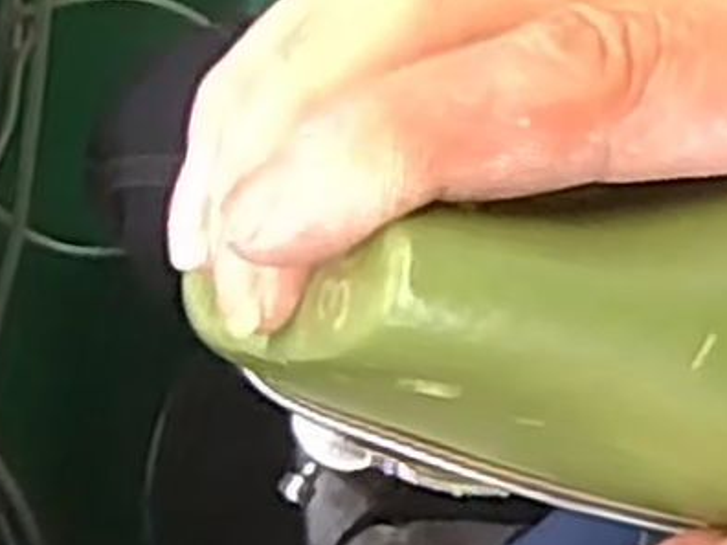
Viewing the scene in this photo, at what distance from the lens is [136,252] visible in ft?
3.380

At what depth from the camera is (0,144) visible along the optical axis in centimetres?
99.9

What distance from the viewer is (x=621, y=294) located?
0.174 m

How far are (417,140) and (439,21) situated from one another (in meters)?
0.024

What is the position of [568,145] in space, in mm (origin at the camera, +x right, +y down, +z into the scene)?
(25, -15, 171)

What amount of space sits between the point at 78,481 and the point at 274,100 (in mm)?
858

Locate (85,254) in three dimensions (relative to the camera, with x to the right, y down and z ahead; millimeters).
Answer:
(-190, -13, 1018)

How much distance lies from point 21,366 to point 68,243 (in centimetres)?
9.0

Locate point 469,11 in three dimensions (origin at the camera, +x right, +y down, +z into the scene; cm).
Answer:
(1.4, -3.4, 18.5)

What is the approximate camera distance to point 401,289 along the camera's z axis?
6.56 inches

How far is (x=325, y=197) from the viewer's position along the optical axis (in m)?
0.167

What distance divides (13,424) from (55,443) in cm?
3.1

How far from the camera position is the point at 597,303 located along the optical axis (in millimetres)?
172

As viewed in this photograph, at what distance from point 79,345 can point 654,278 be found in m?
0.873

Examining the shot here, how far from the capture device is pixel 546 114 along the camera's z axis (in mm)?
170

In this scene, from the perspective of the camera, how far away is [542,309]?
170mm

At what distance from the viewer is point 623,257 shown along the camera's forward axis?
6.97 inches

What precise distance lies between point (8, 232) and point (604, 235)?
871mm
